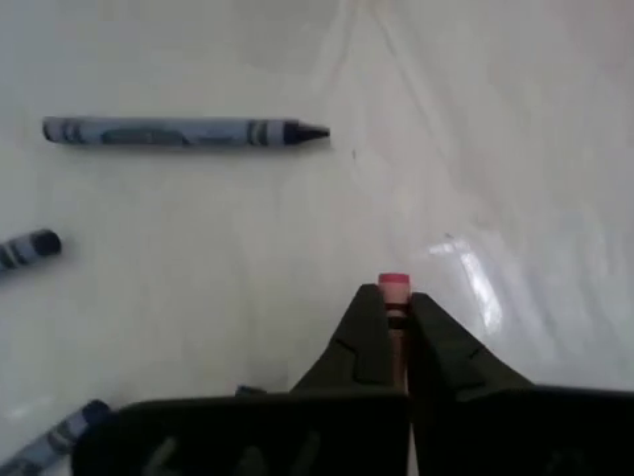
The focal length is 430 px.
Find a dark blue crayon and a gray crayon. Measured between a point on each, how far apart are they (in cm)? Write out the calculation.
Dark blue crayon: pixel (3, 257), depth ≈ 13.1 cm
Gray crayon: pixel (97, 131), depth ≈ 14.0 cm
Offset in the image plane ≈ 4.7 cm
Depth offset = 14.0 − 13.1 = 0.9 cm
Total distance = √(offset in the image plane² + depth offset²) = √(4.7² + 0.9²) = 4.8 cm
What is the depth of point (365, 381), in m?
0.062
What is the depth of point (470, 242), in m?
0.124
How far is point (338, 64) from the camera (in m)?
0.146
